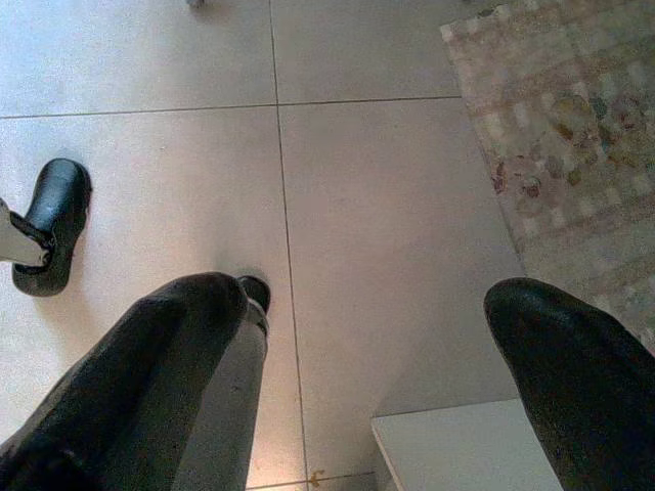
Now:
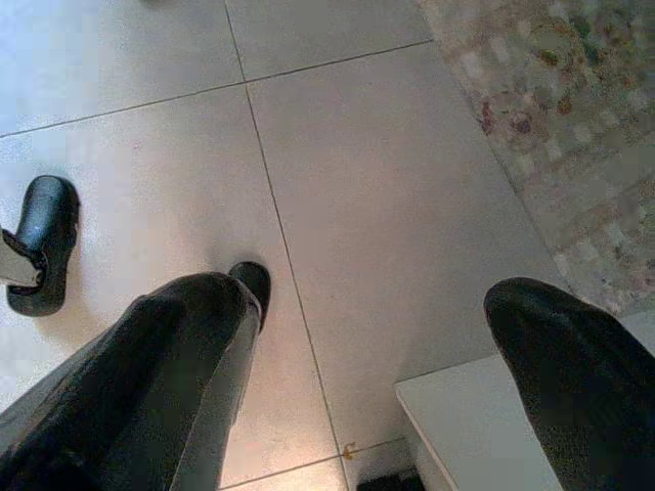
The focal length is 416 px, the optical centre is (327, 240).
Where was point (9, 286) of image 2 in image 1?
[15, 265]
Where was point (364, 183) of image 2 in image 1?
[375, 220]
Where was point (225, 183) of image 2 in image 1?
[242, 197]
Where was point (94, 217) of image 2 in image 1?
[109, 208]
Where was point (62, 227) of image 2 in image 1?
[73, 212]
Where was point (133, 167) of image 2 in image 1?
[156, 167]
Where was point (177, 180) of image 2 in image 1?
[196, 187]
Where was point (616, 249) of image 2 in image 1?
hidden
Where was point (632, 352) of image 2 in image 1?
on the gripper
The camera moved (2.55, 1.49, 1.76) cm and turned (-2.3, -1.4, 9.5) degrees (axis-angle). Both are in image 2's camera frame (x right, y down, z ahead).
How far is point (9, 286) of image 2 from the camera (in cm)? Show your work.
Match in image 1: (15, 265)
Lens distortion: small
With the camera's turn undone = (15, 265) rotated by (2.3, 1.4, -9.5) degrees = (39, 297)
Disparity in x = 39 - 9 = 30 px
Pixels from centre = 39 - 327 = -288 px
Depth = (focal length · move right - pixels from centre · move ahead) / disparity = (416 · 2.55 - (-288) · 1.76) / 30 = (1060.8 - (-506.88)) / 30 = 1567.68 / 30 = 52.3 cm
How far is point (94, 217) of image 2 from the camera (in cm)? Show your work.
Match in image 1: (109, 208)
Lens distortion: small
With the camera's turn undone = (109, 208) rotated by (2.3, 1.4, -9.5) degrees = (118, 227)
Disparity in x = 118 - 94 = 24 px
Pixels from centre = 118 - 327 = -209 px
Depth = (focal length · move right - pixels from centre · move ahead) / disparity = (416 · 2.55 - (-209) · 1.76) / 24 = (1060.8 - (-367.84)) / 24 = 1428.64 / 24 = 59.5 cm
